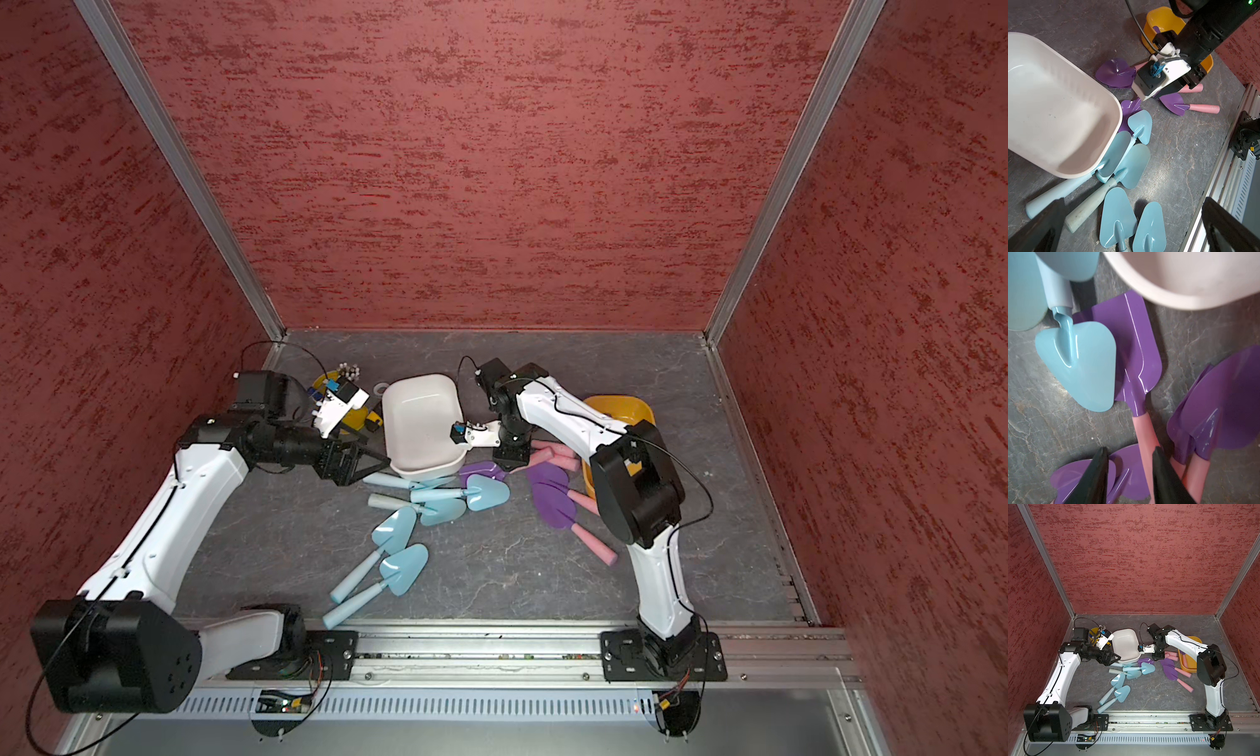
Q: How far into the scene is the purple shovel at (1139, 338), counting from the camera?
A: About 0.130m.
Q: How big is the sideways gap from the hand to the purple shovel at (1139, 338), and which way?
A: About 0.009m to the right, I think.
